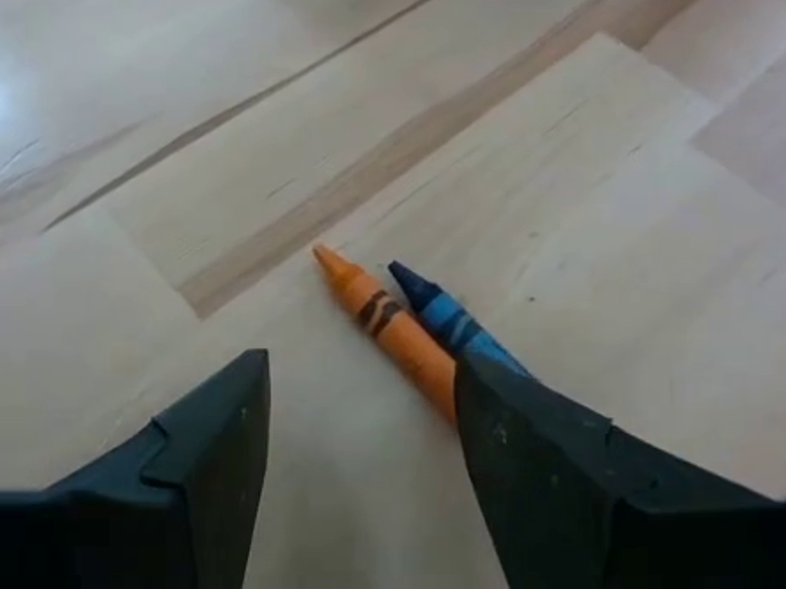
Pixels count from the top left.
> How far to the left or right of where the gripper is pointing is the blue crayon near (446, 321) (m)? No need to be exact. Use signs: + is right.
0.02
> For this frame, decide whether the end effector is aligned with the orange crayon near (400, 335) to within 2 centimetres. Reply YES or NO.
YES
